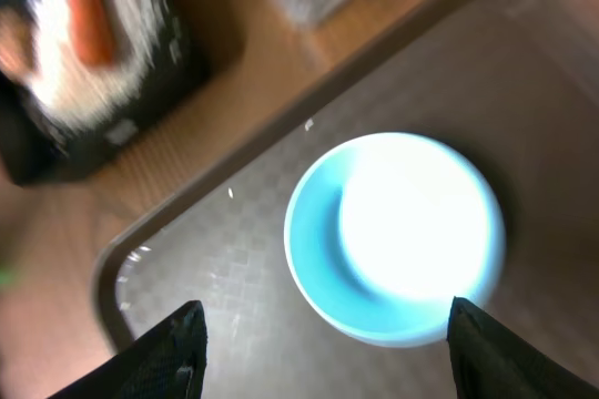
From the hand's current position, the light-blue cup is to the right.
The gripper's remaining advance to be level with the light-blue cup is 148 millimetres.
